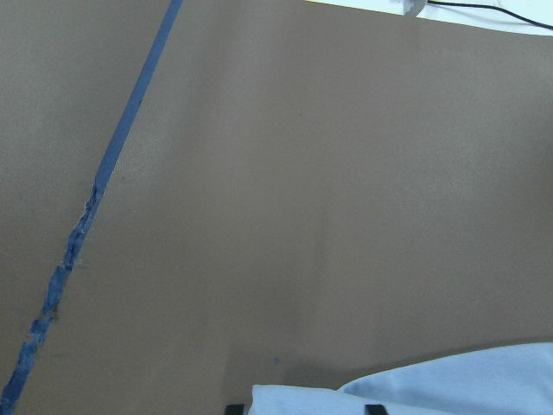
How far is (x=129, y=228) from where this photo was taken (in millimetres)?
255

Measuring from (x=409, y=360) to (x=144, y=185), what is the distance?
195 mm

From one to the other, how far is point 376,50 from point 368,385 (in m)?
0.244

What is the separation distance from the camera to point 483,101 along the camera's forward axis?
300 mm

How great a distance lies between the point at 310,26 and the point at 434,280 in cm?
22.0

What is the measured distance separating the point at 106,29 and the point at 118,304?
222mm

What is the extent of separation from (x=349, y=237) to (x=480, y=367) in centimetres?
10.3

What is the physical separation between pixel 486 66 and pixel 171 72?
0.244m

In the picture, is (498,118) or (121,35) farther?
(121,35)

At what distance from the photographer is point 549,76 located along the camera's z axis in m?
0.311

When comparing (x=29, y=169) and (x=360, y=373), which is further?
(x=29, y=169)

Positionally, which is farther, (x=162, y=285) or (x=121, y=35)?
(x=121, y=35)

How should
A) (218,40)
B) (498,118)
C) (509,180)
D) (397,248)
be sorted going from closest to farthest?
(397,248) → (509,180) → (498,118) → (218,40)

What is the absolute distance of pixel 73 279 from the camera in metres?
0.241

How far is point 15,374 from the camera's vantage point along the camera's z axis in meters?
0.219

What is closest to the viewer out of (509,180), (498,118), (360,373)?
(360,373)

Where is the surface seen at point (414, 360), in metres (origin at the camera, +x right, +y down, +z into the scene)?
(0.077, 0.085, 0.227)

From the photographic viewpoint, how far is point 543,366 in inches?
8.83

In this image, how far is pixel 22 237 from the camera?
0.251 m

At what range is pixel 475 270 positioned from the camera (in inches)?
9.77

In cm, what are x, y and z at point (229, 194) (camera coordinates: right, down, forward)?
(-3.1, -1.0, 26.5)

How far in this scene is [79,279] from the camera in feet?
0.791

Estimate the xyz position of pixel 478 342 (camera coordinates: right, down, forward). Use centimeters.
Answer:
(11.6, 7.7, 23.1)
